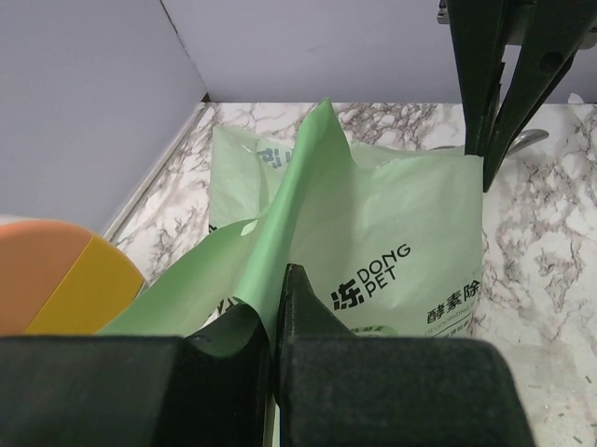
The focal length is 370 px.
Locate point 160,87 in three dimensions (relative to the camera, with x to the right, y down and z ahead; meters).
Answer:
(-0.261, -0.262, 0.671)

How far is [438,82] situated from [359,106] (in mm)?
135

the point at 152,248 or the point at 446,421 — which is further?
the point at 152,248

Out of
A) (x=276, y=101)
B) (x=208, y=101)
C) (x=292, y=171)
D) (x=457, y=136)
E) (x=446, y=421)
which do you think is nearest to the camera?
(x=446, y=421)

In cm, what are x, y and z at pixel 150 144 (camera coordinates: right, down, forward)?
(-27.6, -15.3, 66.5)

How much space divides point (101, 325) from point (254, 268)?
0.295 m

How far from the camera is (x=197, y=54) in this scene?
72.0 centimetres

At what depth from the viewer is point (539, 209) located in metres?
0.433

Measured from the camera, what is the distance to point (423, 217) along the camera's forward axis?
0.179 m

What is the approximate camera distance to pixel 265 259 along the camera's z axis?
117 millimetres

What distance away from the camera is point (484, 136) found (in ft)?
0.588

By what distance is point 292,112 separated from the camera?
26.09 inches

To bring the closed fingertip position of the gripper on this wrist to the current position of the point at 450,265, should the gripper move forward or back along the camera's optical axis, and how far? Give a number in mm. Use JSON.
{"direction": "forward", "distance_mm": 37}

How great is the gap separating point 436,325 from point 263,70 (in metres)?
0.637

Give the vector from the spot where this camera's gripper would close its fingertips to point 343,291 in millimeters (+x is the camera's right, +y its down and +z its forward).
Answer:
(26, 10, 17)

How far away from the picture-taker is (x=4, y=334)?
0.266 m

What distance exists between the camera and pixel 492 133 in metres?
0.177

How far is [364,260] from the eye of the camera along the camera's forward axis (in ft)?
0.560

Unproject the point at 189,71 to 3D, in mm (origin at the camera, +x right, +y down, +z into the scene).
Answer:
(-227, -318, 735)

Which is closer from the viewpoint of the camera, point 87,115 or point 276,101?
point 87,115

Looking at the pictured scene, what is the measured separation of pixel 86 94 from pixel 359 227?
21.53 inches

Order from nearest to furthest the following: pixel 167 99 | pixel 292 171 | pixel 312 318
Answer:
pixel 312 318
pixel 292 171
pixel 167 99

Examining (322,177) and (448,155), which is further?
(448,155)

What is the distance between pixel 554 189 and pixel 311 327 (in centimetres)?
47.9

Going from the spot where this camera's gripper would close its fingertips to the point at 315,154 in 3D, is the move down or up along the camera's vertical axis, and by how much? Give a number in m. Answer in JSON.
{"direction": "up", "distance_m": 0.050}

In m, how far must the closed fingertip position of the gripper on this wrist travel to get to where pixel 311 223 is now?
0.025

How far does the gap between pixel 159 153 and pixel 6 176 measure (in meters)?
0.263
